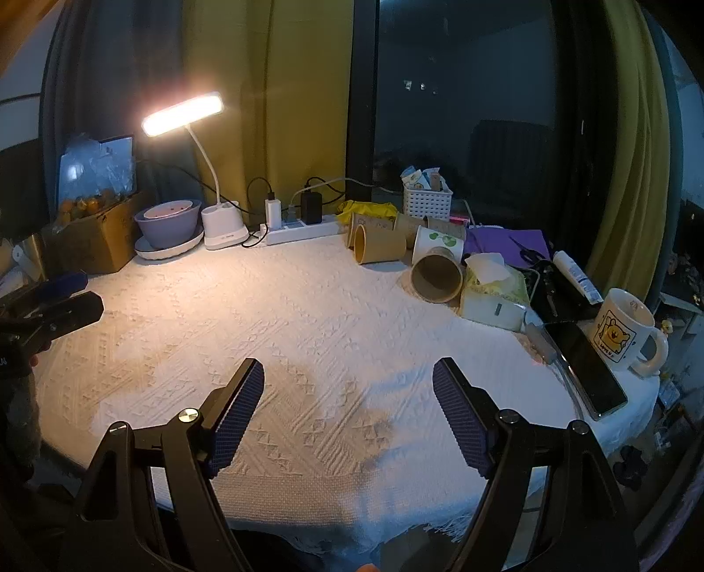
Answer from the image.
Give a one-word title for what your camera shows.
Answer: Tabletop
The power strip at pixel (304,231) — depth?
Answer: Its depth is about 56.4 cm.
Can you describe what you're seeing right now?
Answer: I see a table with a pale textured cloth in front of a dark window, with a lit lamp, paper cups, a mug, a phone and other items around its edges, and black gripper jaws in the foreground.
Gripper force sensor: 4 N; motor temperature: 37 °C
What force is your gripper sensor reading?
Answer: My gripper force sensor reads 4 N.
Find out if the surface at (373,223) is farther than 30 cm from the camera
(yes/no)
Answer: yes
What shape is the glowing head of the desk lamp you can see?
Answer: A long, narrow bar
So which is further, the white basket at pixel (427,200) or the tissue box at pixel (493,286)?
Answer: The white basket is further away.
